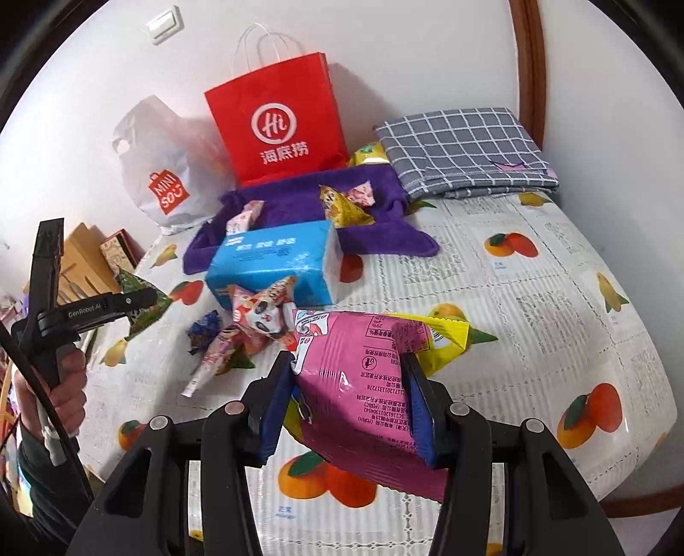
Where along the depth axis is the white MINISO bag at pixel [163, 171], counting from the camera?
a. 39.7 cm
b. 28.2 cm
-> a.
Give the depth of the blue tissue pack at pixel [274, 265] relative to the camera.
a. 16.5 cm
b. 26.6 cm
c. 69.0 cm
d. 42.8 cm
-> b.
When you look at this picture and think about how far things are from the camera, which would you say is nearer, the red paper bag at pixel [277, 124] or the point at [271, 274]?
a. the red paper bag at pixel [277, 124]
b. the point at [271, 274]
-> b.
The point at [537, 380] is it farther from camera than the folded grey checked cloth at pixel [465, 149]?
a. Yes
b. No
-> b.
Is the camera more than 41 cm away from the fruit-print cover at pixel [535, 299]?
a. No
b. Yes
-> a.
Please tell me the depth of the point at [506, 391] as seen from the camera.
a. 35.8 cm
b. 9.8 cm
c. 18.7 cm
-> c.
